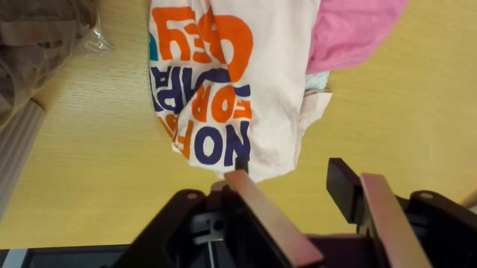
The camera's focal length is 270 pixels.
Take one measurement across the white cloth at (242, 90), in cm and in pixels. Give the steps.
True span ≈ 19.4 cm
Edges: (152, 90), (317, 90)
Span in pixels = 317 − 152 = 165 px
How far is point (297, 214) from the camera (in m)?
0.539
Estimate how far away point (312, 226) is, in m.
0.583
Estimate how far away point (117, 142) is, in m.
0.336
